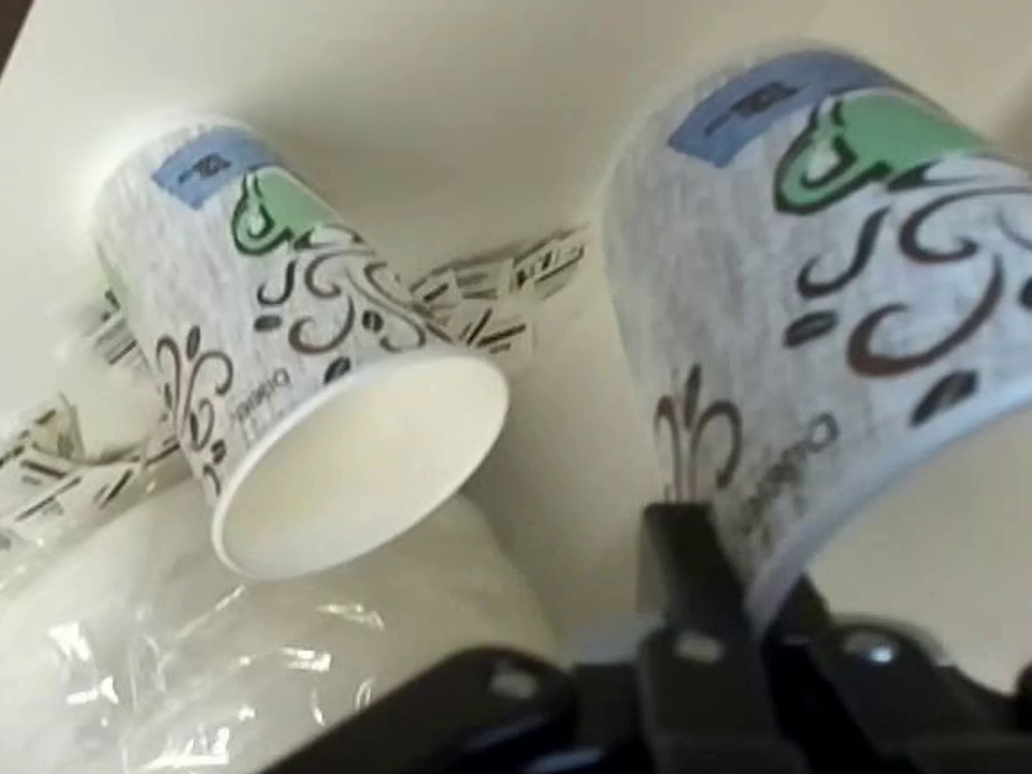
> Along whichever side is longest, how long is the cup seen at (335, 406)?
12 cm.
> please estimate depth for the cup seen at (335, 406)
31 cm.
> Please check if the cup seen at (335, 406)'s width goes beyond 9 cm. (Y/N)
N.
